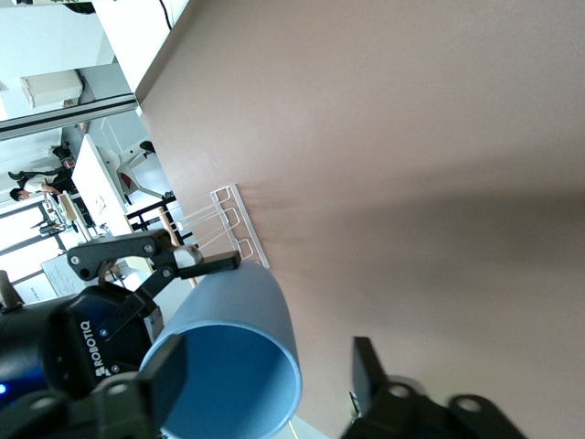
How far off is point (268, 193) from whoever took this picture?
A. 0.24 metres
B. 0.43 metres
C. 0.77 metres
Answer: C
Camera-to-point (481, 296) range?
A. 1.82 metres
B. 1.16 metres
C. 0.47 metres
D. 0.74 metres
Answer: C
what depth is point (445, 352) at
A. 0.56 metres
B. 1.17 metres
C. 2.44 metres
Answer: A
Distance of point (520, 408) from the lens?
A. 0.50 metres
B. 0.20 metres
C. 0.32 metres
D. 0.13 metres
Answer: A
What distance is point (176, 355) from the camera at?
A. 0.15 metres
B. 0.24 metres
Answer: A
Tell me the distance between point (445, 352) and point (215, 62).
A. 0.69 metres
B. 1.21 metres
Answer: A
What is the depth value of point (298, 51)?
A. 0.53 metres
B. 0.25 metres
C. 0.37 metres
D. 0.17 metres
Answer: A
How far is point (215, 62) from where the picture was taken?
A. 0.72 metres
B. 2.26 metres
C. 1.27 metres
Answer: A
